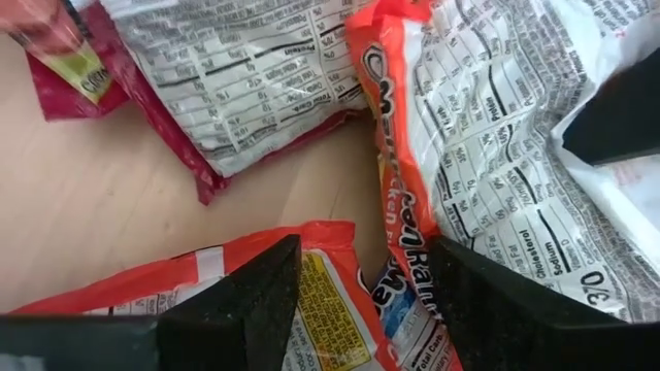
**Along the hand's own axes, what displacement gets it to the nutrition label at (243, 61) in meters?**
0.036 metres left, 0.057 metres up, 0.008 metres forward

